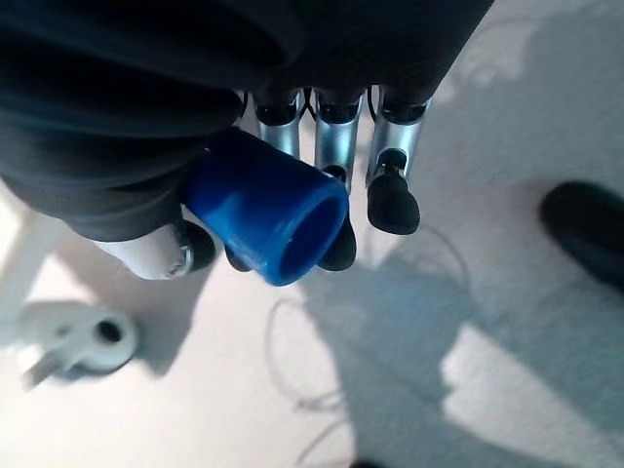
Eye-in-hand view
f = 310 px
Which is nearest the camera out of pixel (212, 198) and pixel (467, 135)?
pixel (212, 198)

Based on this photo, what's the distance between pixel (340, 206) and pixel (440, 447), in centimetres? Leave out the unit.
37.2

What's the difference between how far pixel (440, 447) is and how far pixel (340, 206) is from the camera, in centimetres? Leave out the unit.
25.1

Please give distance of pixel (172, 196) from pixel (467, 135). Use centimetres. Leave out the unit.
38.2

